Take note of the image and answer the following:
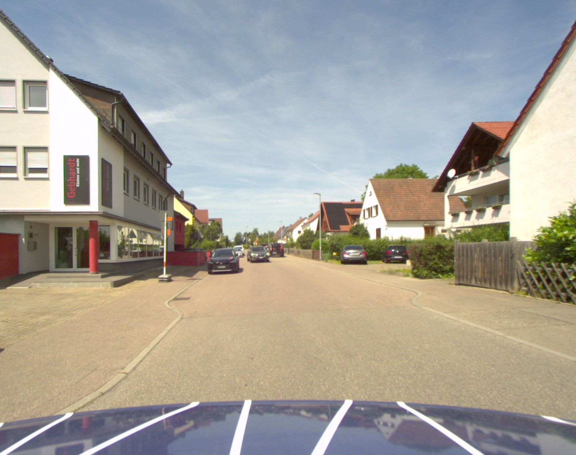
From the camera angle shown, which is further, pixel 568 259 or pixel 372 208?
pixel 372 208

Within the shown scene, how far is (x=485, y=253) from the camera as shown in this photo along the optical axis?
9.36 metres

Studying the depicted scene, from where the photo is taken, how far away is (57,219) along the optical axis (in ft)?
36.9

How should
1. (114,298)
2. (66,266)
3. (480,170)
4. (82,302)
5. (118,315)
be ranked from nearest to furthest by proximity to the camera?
(118,315) → (82,302) → (114,298) → (66,266) → (480,170)

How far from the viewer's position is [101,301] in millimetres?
8613

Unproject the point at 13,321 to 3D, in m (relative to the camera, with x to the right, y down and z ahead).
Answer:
(-6.58, 2.23, 6.12)

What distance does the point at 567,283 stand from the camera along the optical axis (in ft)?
24.0

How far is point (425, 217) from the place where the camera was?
34.0 m

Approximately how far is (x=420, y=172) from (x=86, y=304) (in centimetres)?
5463

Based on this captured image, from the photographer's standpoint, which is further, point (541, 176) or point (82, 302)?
point (541, 176)

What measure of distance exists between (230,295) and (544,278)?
8.42m

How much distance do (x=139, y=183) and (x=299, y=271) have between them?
11.3 m

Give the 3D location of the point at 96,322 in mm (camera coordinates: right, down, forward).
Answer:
(-4533, 2232, 6287)

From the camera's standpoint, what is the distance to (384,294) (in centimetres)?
1015

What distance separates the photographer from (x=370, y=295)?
9.77 m

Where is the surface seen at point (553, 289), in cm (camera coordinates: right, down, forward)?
(577, 142, 737)

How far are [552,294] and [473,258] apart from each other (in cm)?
229

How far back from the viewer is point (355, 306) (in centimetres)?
818

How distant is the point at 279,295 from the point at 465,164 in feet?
73.5

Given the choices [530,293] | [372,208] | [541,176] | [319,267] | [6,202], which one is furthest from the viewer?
[372,208]

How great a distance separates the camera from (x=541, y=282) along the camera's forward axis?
303 inches

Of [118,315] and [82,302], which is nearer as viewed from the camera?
[118,315]

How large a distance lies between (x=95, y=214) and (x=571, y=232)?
1443 centimetres
